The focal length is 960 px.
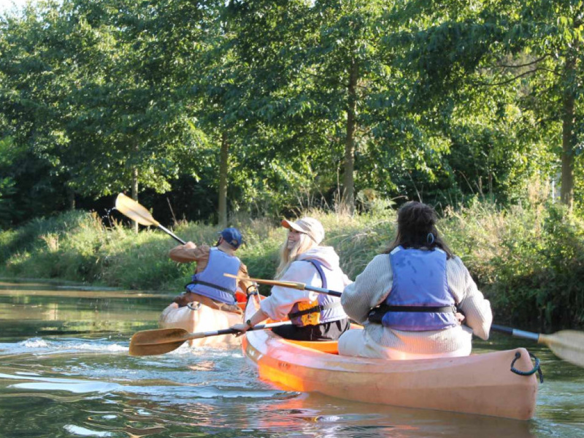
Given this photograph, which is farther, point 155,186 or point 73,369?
point 155,186

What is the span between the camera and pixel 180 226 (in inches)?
1007

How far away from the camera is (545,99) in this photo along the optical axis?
15517mm

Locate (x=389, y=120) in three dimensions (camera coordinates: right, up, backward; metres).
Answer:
(1.89, 1.91, -18.65)

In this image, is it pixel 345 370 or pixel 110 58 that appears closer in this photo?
pixel 345 370

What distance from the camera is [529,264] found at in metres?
13.4

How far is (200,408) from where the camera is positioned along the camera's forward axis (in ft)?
21.7

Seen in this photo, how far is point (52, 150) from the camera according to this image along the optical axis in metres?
33.4

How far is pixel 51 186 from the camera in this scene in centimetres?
3517

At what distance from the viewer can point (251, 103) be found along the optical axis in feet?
64.7

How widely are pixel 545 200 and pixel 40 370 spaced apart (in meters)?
8.90

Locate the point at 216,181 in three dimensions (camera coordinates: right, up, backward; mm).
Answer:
(-2069, 1039, -26294)

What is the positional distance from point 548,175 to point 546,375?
11.8 meters

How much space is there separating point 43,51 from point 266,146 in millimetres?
15832

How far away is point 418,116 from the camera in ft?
54.9

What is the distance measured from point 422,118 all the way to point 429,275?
10566 mm

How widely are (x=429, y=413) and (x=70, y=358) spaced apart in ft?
14.1

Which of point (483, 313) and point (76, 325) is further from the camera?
point (76, 325)

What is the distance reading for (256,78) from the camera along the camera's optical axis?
20.2 metres

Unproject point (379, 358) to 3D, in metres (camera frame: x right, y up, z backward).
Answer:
(0.62, -0.99, -6.83)

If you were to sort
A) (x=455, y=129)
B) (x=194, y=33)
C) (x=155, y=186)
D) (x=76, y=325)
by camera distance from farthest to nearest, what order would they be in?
(x=155, y=186) > (x=194, y=33) > (x=455, y=129) > (x=76, y=325)

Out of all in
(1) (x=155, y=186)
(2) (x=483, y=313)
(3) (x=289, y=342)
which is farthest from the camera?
(1) (x=155, y=186)

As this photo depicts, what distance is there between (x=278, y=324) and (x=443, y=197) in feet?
47.6
